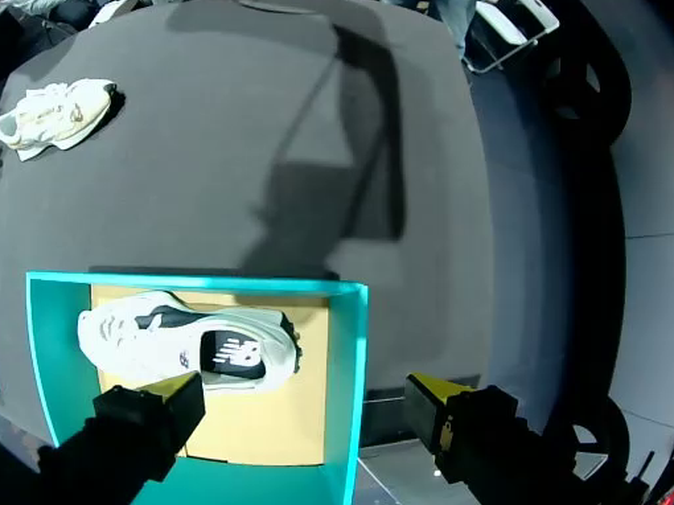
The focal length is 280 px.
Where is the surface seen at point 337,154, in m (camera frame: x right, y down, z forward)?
(0.002, -0.142, 0.387)

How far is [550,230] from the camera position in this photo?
1.417 meters

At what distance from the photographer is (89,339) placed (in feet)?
0.747

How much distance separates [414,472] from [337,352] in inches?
7.27

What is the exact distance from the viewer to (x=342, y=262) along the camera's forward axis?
1.230 ft

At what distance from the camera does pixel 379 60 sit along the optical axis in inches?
16.52

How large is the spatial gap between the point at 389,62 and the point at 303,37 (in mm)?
161

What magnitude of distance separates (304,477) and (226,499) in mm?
117

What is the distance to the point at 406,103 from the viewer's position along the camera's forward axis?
0.420m

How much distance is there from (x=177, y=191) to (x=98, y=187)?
0.500 feet

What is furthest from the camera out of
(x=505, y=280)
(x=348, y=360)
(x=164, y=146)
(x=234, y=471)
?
(x=505, y=280)

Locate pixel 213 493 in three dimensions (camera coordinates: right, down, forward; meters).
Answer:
(-0.154, 0.309, 0.232)

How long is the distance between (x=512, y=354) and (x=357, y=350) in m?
1.515

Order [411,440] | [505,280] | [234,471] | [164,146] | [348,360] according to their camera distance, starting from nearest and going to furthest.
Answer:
1. [348,360]
2. [234,471]
3. [164,146]
4. [411,440]
5. [505,280]

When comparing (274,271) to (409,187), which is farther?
(409,187)

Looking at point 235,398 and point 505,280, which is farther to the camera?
point 505,280

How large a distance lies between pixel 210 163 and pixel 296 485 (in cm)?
46.6

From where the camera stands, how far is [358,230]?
383 mm

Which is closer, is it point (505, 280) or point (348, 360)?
point (348, 360)

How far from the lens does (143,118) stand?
332 millimetres

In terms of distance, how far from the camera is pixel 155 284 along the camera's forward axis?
0.708 ft

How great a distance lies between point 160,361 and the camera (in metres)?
0.225

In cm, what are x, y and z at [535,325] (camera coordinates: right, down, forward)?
(121.4, 40.7, 133.5)
